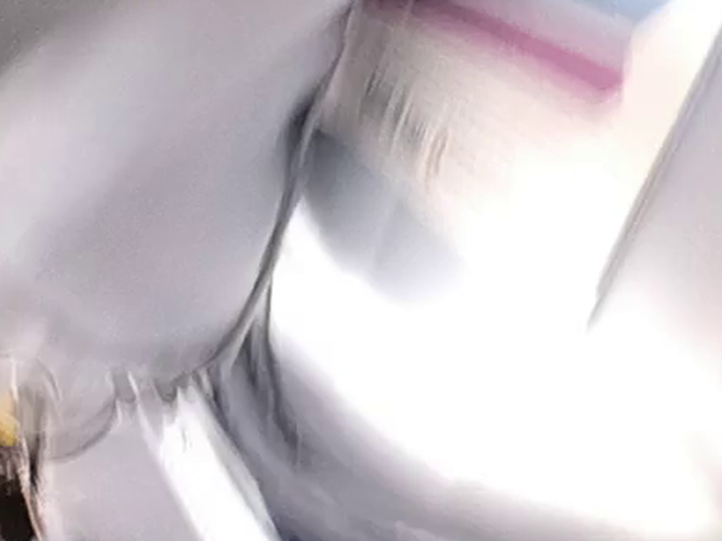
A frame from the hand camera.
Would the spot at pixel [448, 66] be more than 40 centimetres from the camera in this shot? No
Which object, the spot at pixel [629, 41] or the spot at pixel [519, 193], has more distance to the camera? The spot at pixel [519, 193], I'd say.
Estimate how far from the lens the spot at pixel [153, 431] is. 43.7 centimetres from the camera.
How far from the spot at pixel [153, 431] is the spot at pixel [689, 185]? Best guess: 40.1 centimetres.
